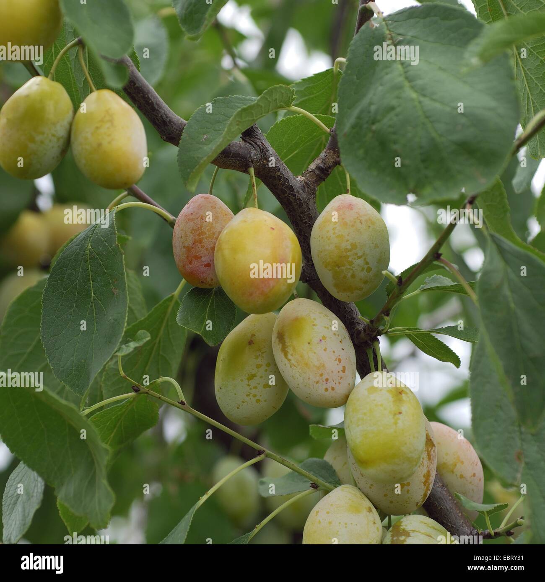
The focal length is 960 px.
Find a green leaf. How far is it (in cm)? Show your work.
Location: (424, 108)
Edges: (424, 5), (424, 201)
Apparent size = 201 - 5 = 196 px
Physical size ≈ 7.2 cm
Depth = focal length · physical size / apparent size = 960 · 7.2 / 196 = 35.3 cm
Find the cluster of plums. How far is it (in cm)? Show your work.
Location: (321, 368)
Edges: (204, 194), (417, 540)
Apparent size = √((417 - 204)² + (540 - 194)²) = 406 px
Physical size ≈ 16.6 cm
Depth = focal length · physical size / apparent size = 960 · 16.6 / 406 = 39.3 cm
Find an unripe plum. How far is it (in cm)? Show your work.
Location: (385, 428)
Edges: (375, 372), (394, 482)
Apparent size = √((394 - 375)² + (482 - 372)²) = 112 px
Physical size ≈ 4.3 cm
Depth = focal length · physical size / apparent size = 960 · 4.3 / 112 = 36.9 cm
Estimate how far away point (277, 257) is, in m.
0.379
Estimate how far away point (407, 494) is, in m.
0.394
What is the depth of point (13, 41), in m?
0.362
